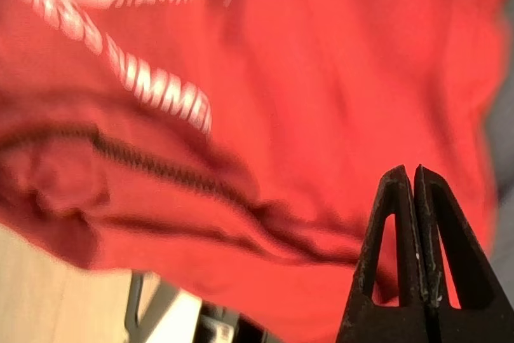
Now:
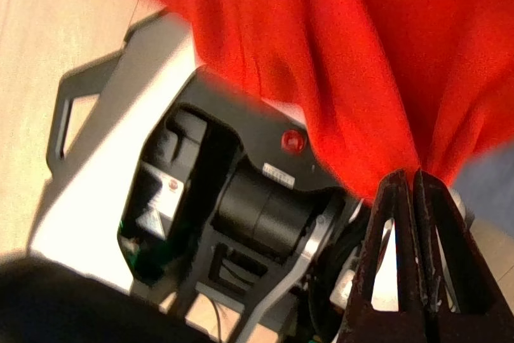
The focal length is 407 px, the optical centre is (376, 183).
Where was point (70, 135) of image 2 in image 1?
[142, 304]
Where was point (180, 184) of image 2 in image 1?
[231, 328]
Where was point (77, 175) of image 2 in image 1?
[151, 336]
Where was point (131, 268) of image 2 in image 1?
out of view
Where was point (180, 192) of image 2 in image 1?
[231, 335]
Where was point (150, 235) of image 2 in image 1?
out of view
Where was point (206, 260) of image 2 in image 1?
out of view
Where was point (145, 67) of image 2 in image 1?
hidden
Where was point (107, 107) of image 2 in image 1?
[171, 280]
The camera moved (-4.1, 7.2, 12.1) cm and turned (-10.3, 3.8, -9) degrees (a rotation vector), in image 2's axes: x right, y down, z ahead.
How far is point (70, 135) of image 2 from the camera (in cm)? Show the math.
In image 1: (142, 304)
Lens distortion: small
Without the rotation = (142, 304) rotated by (10.3, -3.8, 9) degrees = (101, 191)
Shift in y = 191 − 135 = 56 px
Pixels from centre = 191 − 183 = 8 px
Depth = (focal length × move down − pixels from centre × move ahead) ÷ shift = (407 × 7.2 − 8 × 12.1) ÷ 56 = (2930.4 − 96.8) ÷ 56 = 2833.6 ÷ 56 = 50.6 cm
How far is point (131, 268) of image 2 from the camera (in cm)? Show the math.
In image 1: out of view, so can't triangulate
Depth by eye ≈ 54.6 cm
